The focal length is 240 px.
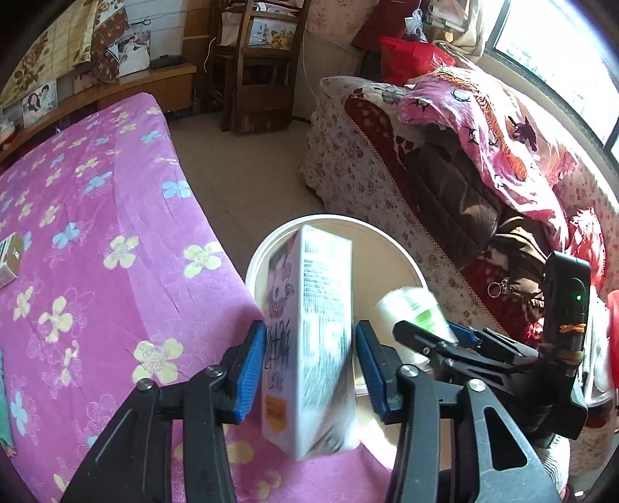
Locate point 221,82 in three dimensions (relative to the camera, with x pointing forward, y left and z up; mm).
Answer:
(1066, 536, 1128)

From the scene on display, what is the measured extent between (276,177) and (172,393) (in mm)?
1011

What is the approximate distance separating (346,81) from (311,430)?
2.604 ft

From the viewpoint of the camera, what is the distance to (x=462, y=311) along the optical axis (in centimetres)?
50.6

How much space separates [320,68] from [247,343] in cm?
154.5

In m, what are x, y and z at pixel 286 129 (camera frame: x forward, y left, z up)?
(1.289, 0.136, 0.843)

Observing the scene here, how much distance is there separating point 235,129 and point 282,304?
1316mm

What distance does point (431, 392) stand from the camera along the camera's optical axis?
0.06 meters

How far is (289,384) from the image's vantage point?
93 mm

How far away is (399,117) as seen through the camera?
1.422 ft

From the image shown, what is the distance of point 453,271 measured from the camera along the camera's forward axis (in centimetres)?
49.5

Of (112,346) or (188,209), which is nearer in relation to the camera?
(112,346)

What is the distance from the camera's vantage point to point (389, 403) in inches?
2.60

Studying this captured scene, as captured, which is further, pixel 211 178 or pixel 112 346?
pixel 211 178

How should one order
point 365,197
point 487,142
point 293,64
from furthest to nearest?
point 293,64 → point 365,197 → point 487,142

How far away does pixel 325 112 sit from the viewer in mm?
659

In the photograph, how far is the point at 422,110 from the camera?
1.237 feet

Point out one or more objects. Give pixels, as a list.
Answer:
- cream trash bin (267, 248)
- pink flowered bed cover (97, 232)
